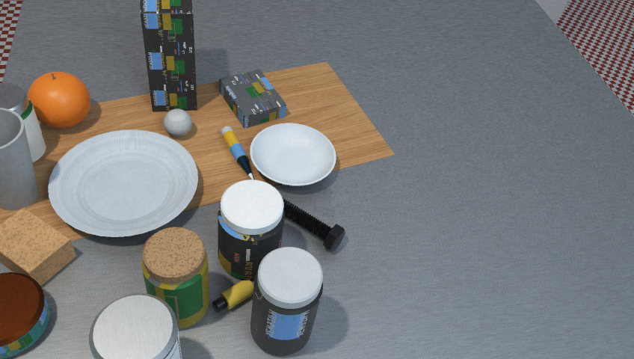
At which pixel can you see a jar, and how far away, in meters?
(285, 300), 0.499 meters

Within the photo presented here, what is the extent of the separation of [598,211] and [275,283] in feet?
1.76

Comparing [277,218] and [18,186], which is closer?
[277,218]

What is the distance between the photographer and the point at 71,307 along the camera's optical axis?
0.59 m

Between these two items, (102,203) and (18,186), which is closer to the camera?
(18,186)

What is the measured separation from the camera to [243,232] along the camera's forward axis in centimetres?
57.2

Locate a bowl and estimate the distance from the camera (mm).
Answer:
(292, 154), 782 mm

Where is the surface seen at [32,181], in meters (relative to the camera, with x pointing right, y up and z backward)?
(-0.344, -0.002, -0.655)

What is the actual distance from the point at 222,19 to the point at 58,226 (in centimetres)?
50.8

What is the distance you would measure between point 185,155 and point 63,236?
0.19 metres

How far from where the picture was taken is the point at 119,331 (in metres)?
0.47

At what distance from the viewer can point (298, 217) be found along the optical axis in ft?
2.25

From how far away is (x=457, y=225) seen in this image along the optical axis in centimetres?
74.1

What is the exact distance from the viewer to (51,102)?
709mm

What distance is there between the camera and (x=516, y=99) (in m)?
0.95

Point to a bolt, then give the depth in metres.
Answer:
[315,226], 0.682 metres

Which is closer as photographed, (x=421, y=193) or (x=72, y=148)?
(x=72, y=148)

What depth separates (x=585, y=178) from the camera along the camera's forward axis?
838 millimetres

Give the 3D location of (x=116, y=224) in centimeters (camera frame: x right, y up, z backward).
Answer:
(-24.4, -5.4, -65.9)

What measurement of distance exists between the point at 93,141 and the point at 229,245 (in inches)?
10.67
